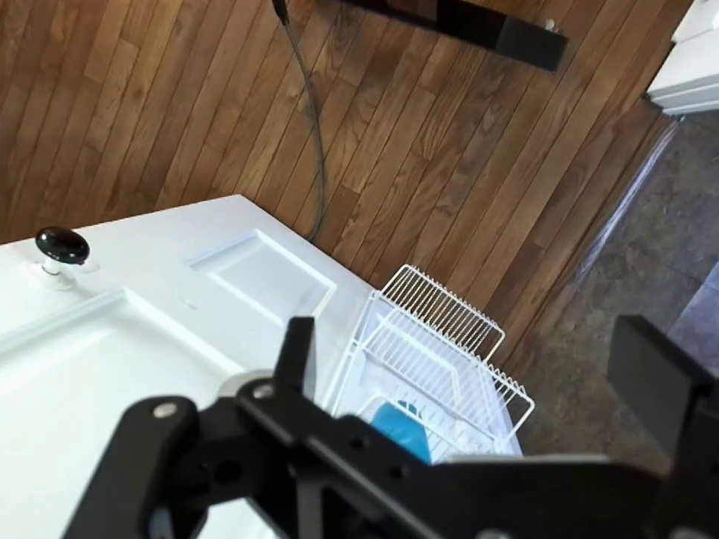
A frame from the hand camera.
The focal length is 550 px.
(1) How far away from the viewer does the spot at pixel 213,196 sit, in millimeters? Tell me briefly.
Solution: From the viewpoint of this photo, the spot at pixel 213,196 is 1434 mm away.
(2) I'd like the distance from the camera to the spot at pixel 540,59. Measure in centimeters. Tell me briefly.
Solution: Along the camera's viewing axis, the spot at pixel 540,59 is 128.9 cm out.
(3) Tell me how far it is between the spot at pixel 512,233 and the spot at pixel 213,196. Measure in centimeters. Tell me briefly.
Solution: Going straight from the spot at pixel 512,233 to the spot at pixel 213,196 covers 77.3 cm.
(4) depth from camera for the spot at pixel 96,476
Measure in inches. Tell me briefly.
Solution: The camera sees the spot at pixel 96,476 at a depth of 3.6 in.
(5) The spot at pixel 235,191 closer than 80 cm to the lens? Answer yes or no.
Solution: no
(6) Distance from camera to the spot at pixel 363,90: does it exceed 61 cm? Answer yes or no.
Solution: yes
